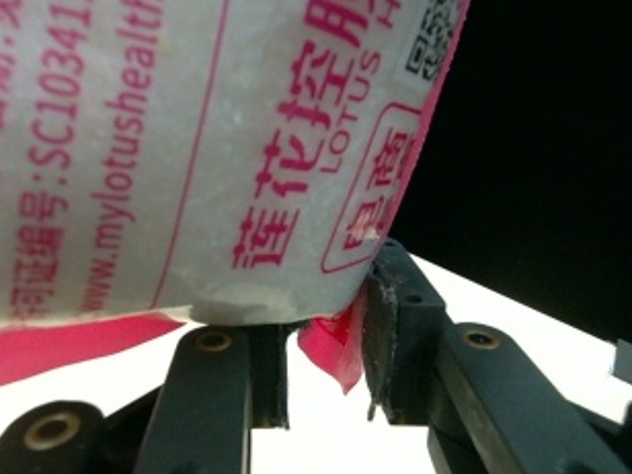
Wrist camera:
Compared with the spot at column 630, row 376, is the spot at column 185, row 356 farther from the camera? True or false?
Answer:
false
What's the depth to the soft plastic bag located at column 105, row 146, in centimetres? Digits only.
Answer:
4.6
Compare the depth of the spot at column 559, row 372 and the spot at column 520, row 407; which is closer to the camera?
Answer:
spot at column 520, row 407
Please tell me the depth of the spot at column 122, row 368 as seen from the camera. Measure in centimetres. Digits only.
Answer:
18.8
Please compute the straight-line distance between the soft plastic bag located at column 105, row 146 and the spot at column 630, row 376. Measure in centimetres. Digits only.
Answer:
29.9
